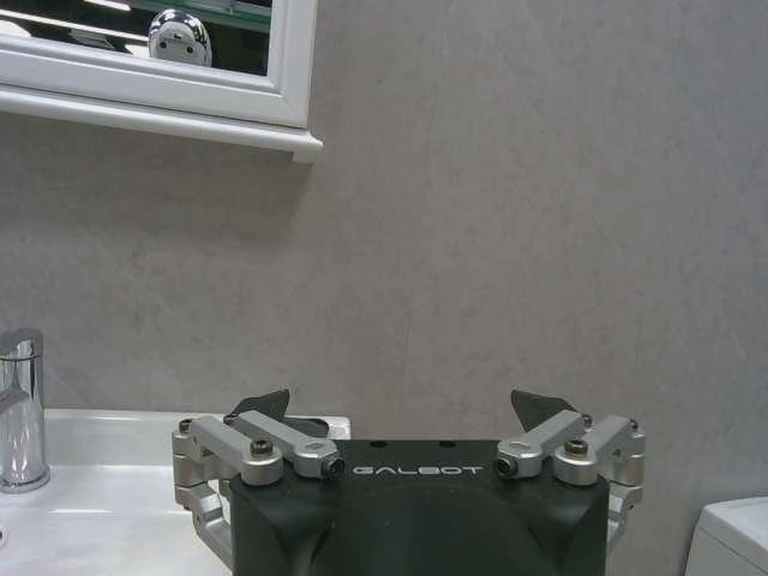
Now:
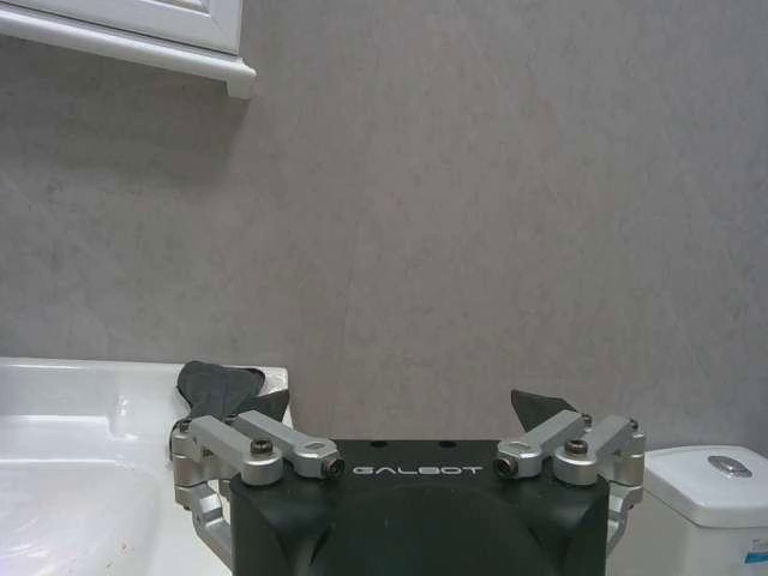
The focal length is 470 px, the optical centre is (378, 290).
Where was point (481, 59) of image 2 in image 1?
[531, 113]
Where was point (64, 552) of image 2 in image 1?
out of view
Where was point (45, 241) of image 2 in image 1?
[128, 302]
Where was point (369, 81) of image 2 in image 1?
[423, 140]
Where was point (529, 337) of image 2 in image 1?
[589, 382]
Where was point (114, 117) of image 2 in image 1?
[191, 186]
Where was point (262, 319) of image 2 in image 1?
[324, 370]
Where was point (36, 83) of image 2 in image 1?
[126, 161]
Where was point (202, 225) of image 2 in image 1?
[269, 282]
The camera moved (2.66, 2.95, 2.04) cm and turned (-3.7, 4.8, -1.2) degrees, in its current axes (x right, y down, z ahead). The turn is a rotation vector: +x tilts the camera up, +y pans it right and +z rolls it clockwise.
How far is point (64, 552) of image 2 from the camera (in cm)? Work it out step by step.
Match in image 1: out of view, so can't triangulate
Depth ≈ 46.4 cm
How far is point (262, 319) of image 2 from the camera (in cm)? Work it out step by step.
Match in image 1: (324, 370)
Lens distortion: small
Corrected for the turn = (324, 370) rotated by (3.7, -4.8, 1.2) degrees = (283, 338)
Disparity in x = 283 - 262 = 21 px
Pixels from centre = 283 - 378 = -95 px
Depth = (focal length · move right - pixels from centre · move ahead) / disparity = (470 · 2.66 - (-95) · 2.04) / 21 = (1250.2 - (-193.8)) / 21 = 1444 / 21 = 68.8 cm
